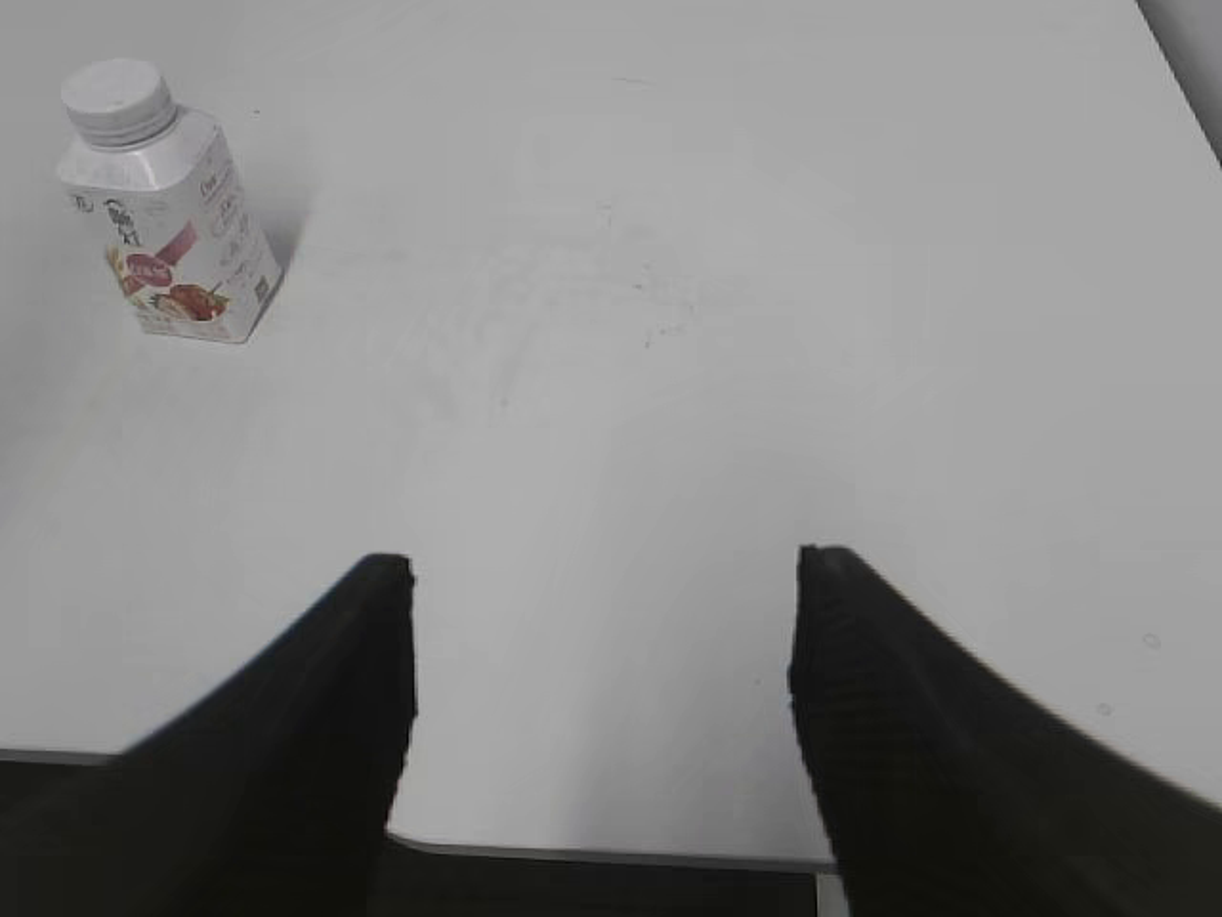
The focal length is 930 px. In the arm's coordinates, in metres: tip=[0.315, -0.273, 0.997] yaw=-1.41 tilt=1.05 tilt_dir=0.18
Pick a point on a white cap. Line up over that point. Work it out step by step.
White cap: at (117, 100)
Going straight down, the gripper lands at: (614, 913)
Offset right in the image ≈ -0.191 m
Offset up in the image ≈ 0.274 m
Image right, in the arm's axes = (cos(yaw), sin(yaw)) = (cos(-1.41), sin(-1.41)) = (0.160, -0.987)
Image up, in the arm's axes = (-sin(yaw), cos(yaw)) = (0.987, 0.160)
Move = offset right × image right + offset up × image up = -0.191 × (0.160, -0.987) + 0.274 × (0.987, 0.160) = (0.240, 0.232) m
Goal = tip + move = (0.315, -0.273) + (0.240, 0.232) = (0.555, -0.041) m
Distance to move = √(0.240² + 0.232²) = 0.334 m
Lined up before moving (within 0.02 m)? 0.334 ≥ 0.02, so no
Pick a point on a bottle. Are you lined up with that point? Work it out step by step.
Bottle: at (146, 170)
Going straight down, the gripper lands at: (614, 913)
Offset right in the image ≈ -0.186 m
Offset up in the image ≈ 0.262 m
Image right, in the arm's axes = (cos(yaw), sin(yaw)) = (cos(-1.41), sin(-1.41)) = (0.160, -0.987)
Image up, in the arm's axes = (-sin(yaw), cos(yaw)) = (0.987, 0.160)
Move = offset right × image right + offset up × image up = -0.186 × (0.160, -0.987) + 0.262 × (0.987, 0.160) = (0.229, 0.226) m
Goal = tip + move = (0.315, -0.273) + (0.229, 0.226) = (0.544, -0.047) m
Distance to move = √(0.229² + 0.226²) = 0.322 m
Lined up (within 0.02 m)? 0.322 ≥ 0.02, so no
